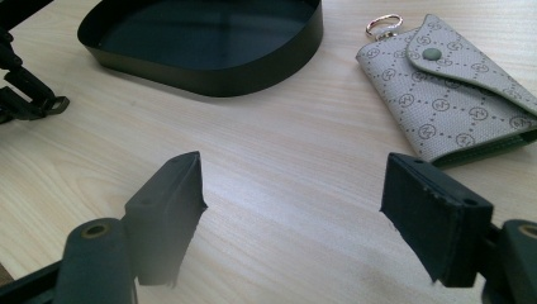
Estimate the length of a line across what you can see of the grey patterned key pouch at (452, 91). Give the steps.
Real span ~ 6.3 cm
Edges: (400, 125), (496, 63)
Apparent span = sqrt((496 - 400)**2 + (125 - 63)**2) = 114 px
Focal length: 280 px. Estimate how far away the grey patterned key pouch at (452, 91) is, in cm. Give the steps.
Distance from the camera = focal length * real span / apparent span = 280 * 6.3 / 114 = 15.5 cm
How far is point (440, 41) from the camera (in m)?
0.175
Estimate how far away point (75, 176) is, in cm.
21.9
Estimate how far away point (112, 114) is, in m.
0.255
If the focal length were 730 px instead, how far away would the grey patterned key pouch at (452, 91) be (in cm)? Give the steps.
Distance from the camera = focal length * real span / apparent span = 730 * 6.3 / 114 = 40.3 cm
